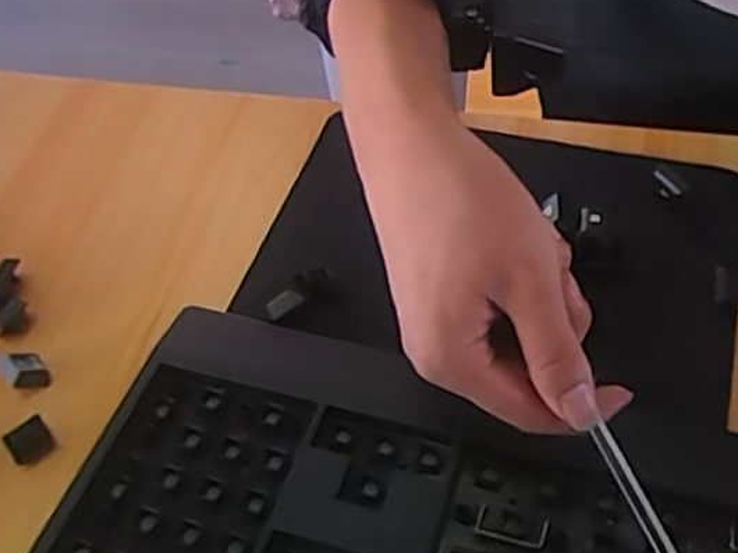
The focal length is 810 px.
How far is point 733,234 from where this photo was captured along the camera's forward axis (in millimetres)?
416

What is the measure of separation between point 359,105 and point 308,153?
0.173 m

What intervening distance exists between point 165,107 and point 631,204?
0.282 m

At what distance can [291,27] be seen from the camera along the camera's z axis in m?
1.739

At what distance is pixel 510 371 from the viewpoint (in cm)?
29.7

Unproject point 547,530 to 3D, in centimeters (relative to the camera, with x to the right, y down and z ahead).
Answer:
(7.0, 9.9, 30.7)

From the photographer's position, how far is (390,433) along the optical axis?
0.342 meters

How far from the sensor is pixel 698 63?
468 mm

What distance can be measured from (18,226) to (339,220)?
17.6cm

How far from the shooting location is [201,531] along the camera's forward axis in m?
0.324

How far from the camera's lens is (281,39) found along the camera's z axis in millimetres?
1723

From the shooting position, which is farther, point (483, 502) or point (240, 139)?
point (240, 139)

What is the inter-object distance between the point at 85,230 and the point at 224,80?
4.144 ft

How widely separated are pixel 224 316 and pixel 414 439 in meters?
0.113

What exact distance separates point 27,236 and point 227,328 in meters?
0.138

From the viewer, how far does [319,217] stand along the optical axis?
1.403ft

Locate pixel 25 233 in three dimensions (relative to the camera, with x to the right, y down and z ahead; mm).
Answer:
(-180, -22, 455)

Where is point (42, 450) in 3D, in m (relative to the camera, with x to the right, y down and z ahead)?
(-0.142, 0.078, 0.373)

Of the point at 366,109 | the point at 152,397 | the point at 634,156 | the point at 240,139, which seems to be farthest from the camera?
the point at 240,139

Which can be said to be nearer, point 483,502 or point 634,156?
point 483,502

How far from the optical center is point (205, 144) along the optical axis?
19.16 inches

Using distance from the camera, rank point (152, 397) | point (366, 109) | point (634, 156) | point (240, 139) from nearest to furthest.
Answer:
point (366, 109) → point (152, 397) → point (634, 156) → point (240, 139)
